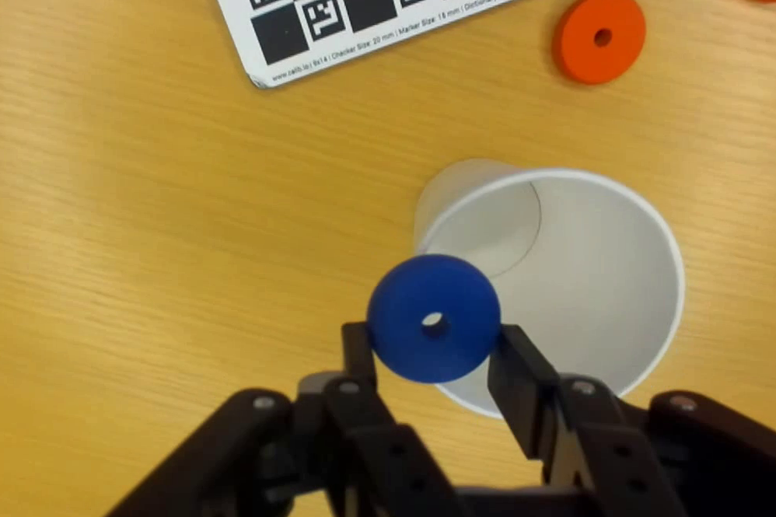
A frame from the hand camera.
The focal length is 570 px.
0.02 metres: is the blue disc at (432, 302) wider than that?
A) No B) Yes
B)
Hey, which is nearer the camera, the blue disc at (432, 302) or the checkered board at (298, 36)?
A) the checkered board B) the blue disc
B)
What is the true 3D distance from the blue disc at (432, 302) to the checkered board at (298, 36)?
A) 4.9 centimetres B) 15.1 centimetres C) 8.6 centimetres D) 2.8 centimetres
B)
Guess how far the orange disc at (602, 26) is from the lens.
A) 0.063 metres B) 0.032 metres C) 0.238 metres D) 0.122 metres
C)
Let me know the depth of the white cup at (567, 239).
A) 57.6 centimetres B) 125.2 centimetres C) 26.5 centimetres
C)
